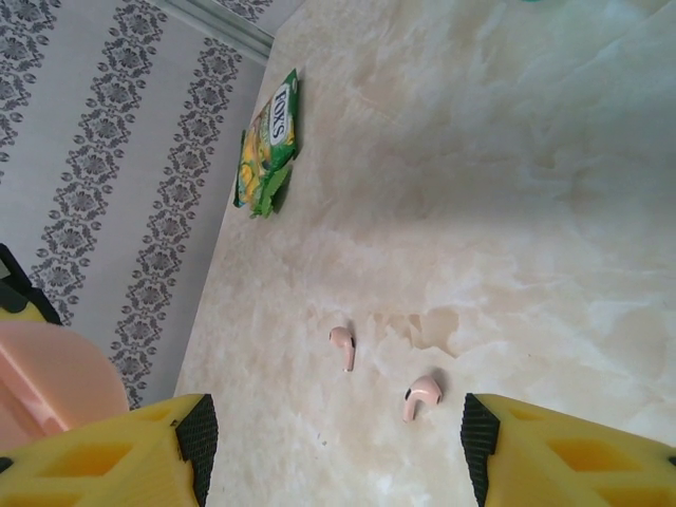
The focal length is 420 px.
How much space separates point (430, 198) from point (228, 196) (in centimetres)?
54.5

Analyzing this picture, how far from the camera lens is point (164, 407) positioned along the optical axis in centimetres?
8.2

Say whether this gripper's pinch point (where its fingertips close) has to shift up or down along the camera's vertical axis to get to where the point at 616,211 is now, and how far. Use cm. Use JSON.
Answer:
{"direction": "up", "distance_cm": 5.5}

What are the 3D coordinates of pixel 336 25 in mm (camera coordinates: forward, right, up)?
(497, -2, 280)

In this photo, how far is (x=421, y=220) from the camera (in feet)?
0.915

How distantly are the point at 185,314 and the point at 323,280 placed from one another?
44.6 cm

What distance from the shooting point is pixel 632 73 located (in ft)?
0.610

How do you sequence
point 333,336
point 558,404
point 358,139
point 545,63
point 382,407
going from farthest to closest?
point 358,139, point 333,336, point 382,407, point 545,63, point 558,404

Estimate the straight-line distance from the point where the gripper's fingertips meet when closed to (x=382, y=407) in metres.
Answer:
0.182

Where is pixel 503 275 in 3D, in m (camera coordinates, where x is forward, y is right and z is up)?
(0.215, 0.086, -0.009)

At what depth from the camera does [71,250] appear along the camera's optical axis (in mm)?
632

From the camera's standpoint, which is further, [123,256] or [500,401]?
[123,256]

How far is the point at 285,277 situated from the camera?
0.431m

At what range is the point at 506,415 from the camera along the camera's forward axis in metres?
0.077

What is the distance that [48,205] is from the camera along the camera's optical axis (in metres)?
0.613

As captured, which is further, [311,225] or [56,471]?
[311,225]

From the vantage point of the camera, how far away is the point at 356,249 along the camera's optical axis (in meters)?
0.336

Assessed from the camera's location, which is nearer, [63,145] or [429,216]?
[429,216]

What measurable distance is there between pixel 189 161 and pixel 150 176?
0.231 feet

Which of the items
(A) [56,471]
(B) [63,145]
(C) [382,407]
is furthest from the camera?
(B) [63,145]

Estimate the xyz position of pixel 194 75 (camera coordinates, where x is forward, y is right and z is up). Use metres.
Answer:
(0.712, -0.247, 0.315)

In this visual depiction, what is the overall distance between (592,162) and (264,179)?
0.408 m

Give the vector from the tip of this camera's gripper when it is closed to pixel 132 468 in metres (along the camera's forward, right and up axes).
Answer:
(-0.032, -0.031, 0.004)

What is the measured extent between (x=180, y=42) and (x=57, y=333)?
718 mm

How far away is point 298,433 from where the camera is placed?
335mm

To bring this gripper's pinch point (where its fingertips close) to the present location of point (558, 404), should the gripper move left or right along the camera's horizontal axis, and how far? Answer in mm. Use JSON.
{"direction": "right", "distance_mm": 93}

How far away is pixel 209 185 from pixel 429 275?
0.570 meters
